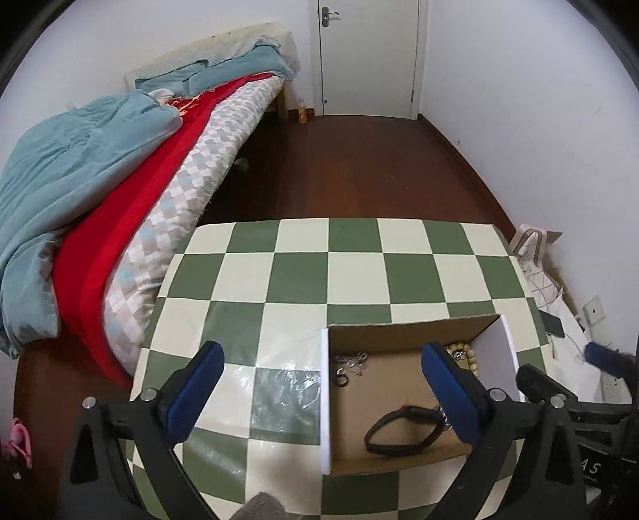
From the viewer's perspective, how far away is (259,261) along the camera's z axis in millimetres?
330

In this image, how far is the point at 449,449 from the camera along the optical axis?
16.5 centimetres

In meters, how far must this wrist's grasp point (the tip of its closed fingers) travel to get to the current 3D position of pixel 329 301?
0.16

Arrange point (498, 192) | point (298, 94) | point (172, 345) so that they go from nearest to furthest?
point (172, 345) → point (498, 192) → point (298, 94)

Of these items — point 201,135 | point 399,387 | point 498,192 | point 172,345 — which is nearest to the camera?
point 399,387

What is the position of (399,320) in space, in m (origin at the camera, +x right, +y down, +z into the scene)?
(0.091, 0.056, 0.271)

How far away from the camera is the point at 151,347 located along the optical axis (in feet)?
0.82

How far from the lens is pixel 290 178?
1226mm

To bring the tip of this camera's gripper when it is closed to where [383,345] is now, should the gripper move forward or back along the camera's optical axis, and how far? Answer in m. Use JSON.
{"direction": "forward", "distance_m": 0.098}

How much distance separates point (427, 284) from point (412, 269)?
1.14 inches

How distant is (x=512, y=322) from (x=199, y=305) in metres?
0.42

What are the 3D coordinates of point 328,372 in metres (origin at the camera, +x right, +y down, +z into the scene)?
(0.005, 0.075, 0.173)

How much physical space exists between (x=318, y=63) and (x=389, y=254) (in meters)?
1.98

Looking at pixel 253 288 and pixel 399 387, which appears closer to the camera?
pixel 399 387

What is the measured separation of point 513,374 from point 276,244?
0.33 metres

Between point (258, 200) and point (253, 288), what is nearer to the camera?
point (253, 288)

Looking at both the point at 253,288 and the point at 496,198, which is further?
the point at 496,198

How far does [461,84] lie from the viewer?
1.02 metres

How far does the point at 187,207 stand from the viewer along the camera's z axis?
1.430 feet

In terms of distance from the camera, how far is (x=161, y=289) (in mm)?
305

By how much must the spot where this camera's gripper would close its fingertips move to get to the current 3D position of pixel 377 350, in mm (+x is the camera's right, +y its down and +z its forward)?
(58, 46, 109)

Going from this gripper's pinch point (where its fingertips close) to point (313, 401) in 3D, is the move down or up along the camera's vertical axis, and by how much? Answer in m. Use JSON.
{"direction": "down", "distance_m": 0.095}

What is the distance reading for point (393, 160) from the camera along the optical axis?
1.34 m

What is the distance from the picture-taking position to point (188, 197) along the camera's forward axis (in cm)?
44.8

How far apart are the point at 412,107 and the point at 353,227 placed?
82.83 inches

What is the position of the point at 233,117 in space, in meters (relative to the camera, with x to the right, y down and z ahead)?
(-0.320, -0.559, 0.719)

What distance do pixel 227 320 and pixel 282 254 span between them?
4.64 inches
